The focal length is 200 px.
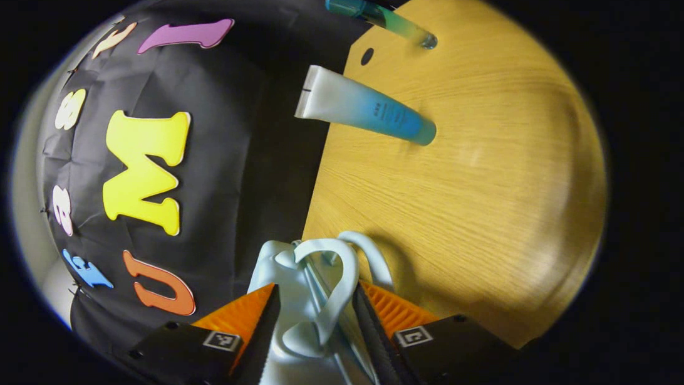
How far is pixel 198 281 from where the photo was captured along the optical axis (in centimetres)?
41.7

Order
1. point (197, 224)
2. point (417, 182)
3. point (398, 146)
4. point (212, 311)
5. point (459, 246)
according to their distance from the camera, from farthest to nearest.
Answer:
1. point (212, 311)
2. point (197, 224)
3. point (398, 146)
4. point (417, 182)
5. point (459, 246)

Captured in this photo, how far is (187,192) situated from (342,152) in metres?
0.370

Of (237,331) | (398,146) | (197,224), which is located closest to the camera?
(237,331)

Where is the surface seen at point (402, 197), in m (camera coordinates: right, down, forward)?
(0.068, 0.006, 0.219)

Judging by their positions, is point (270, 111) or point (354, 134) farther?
point (270, 111)

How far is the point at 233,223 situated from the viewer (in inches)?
16.82

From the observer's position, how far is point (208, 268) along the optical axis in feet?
1.386

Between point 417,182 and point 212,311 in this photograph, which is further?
point 212,311

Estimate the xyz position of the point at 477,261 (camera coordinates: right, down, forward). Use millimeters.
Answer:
(106, 57, 120)

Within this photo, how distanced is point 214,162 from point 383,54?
441 millimetres

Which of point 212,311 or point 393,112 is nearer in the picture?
point 393,112

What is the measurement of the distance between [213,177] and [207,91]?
0.241m

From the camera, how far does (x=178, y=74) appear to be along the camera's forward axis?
0.286 m

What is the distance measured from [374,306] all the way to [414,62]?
320mm

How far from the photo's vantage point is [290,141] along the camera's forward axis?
446 mm

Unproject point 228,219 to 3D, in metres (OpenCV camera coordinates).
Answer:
(-0.270, 0.073, 0.421)

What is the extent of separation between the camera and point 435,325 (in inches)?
2.51

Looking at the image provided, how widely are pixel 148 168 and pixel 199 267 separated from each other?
33.2 centimetres

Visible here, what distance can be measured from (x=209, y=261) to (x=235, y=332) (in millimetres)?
491

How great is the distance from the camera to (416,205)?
197 mm

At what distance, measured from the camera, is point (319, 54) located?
42.2cm

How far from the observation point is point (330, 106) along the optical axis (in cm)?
12.6
